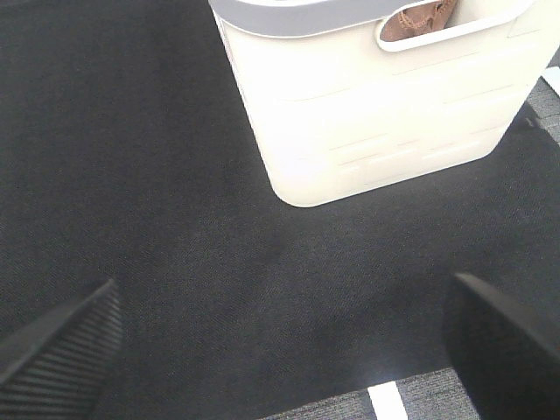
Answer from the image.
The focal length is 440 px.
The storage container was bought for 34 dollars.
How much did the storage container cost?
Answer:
34 dollars
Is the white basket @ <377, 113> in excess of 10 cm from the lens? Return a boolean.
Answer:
True
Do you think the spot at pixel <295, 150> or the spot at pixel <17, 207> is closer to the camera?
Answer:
The spot at pixel <295, 150>.
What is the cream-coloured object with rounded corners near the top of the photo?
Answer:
A plastic storage basket
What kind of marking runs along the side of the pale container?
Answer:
It has rows of broken horizontal lines moulded into its side.
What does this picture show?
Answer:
A cream plastic basket with a grey rim and something brown inside sits on a dark surface, with two blurry dark gripper fingers at the lower corners.
